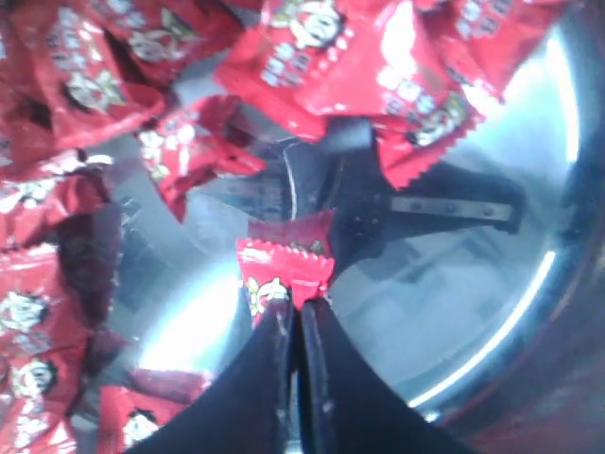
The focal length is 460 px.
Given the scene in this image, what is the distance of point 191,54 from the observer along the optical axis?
0.114m

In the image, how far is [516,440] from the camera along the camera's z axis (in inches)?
5.03

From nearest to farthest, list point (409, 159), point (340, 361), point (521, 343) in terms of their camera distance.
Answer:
point (340, 361)
point (409, 159)
point (521, 343)

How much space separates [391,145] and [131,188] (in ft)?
0.254

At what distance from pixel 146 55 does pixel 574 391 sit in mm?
133

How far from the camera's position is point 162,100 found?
0.396ft

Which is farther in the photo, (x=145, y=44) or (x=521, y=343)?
(x=521, y=343)

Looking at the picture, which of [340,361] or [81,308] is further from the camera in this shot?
[81,308]

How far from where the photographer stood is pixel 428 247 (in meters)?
0.134

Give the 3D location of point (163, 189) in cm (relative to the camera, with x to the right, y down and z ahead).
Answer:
(-3.4, -0.4, 11.3)

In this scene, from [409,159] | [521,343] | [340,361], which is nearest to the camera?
[340,361]

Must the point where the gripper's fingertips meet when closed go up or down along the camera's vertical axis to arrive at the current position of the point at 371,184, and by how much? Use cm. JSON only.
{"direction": "up", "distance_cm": 3.8}

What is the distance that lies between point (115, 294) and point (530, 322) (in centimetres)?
12.7

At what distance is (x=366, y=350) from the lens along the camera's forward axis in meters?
0.147

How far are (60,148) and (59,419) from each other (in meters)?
0.084

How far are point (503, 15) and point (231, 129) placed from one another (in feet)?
0.221

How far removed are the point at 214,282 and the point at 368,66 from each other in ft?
0.267

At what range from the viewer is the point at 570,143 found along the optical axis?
12.0 centimetres

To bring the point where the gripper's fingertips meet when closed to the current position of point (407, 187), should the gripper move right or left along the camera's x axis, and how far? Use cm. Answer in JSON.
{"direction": "right", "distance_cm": 3.0}

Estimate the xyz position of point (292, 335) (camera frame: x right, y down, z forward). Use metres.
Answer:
(-0.002, 0.026, 0.097)

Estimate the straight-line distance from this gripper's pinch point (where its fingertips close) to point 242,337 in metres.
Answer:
0.037

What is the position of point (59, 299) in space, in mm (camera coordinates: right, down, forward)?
(-67, 25, 129)

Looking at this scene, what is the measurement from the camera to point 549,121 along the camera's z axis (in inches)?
4.70

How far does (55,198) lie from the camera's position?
0.121m

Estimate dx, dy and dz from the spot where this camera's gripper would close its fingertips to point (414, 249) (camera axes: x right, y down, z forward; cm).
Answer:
(3.3, -2.0, 1.5)

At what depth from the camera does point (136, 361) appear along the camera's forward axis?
0.520 ft

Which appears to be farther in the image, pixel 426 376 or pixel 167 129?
pixel 426 376
